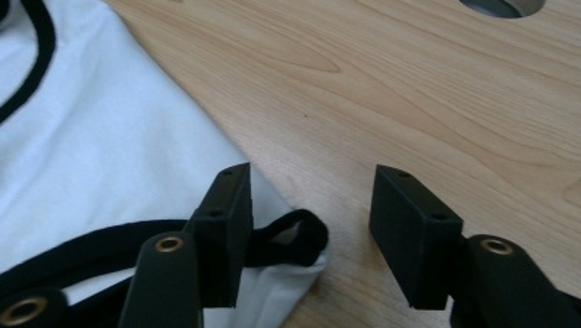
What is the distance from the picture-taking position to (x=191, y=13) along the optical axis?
169 mm

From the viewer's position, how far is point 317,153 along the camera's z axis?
127 millimetres

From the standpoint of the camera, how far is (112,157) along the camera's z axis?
122mm

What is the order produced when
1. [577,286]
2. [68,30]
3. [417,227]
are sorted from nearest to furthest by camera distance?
1. [417,227]
2. [577,286]
3. [68,30]

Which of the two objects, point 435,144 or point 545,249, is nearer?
point 545,249

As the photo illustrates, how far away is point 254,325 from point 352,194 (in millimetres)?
56

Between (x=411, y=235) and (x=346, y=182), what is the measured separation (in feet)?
0.162

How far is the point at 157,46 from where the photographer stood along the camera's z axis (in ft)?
0.515

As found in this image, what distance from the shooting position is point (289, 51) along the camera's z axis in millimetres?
155

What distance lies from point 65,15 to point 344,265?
182 millimetres

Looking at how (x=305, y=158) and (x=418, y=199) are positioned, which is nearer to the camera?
(x=418, y=199)

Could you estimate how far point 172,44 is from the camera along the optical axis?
15.8cm

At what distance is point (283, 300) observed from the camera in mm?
99

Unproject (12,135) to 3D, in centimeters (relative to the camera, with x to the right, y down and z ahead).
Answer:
(-11.4, -1.2, 12.7)

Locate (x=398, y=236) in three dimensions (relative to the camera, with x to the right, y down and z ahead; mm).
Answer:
(27, 18, 79)

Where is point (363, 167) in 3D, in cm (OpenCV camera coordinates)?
(2.8, 0.1, 12.4)

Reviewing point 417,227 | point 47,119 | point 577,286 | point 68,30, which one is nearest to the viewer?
point 417,227

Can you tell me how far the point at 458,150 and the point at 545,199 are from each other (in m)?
0.034

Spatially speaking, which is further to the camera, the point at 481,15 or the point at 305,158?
the point at 481,15

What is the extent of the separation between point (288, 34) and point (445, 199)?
0.351 feet

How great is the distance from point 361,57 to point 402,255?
0.106 metres

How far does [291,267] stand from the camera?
0.303 feet

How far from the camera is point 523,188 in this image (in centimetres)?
12.0
